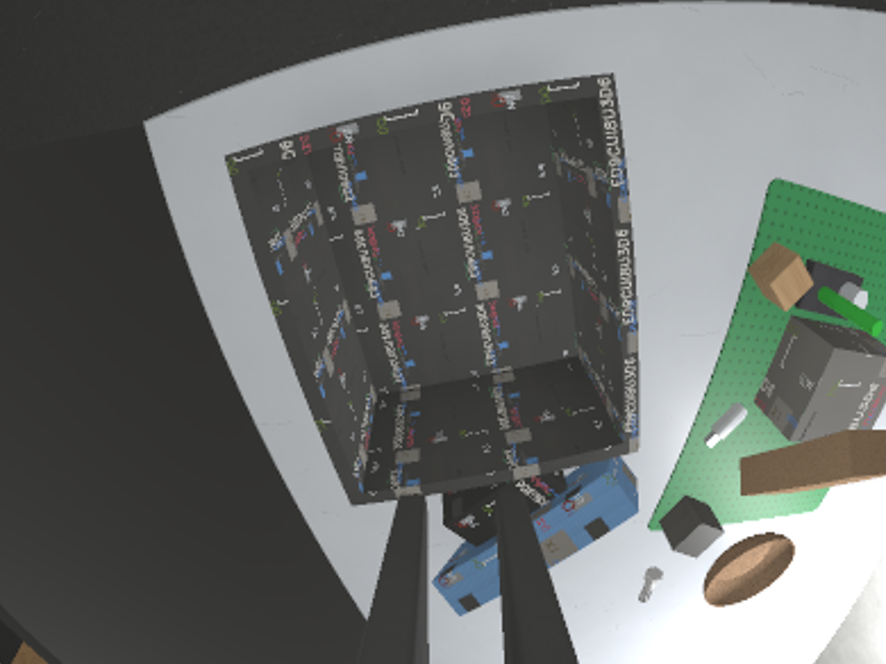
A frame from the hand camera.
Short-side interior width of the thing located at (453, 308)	14.3 centimetres
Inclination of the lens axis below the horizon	64 degrees
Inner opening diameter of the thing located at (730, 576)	11.4 centimetres
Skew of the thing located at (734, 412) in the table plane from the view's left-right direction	53 degrees
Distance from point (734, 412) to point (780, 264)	13.4 centimetres
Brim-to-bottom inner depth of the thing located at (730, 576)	2.7 centimetres
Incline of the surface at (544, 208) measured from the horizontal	0 degrees
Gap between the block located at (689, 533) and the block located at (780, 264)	20.0 centimetres
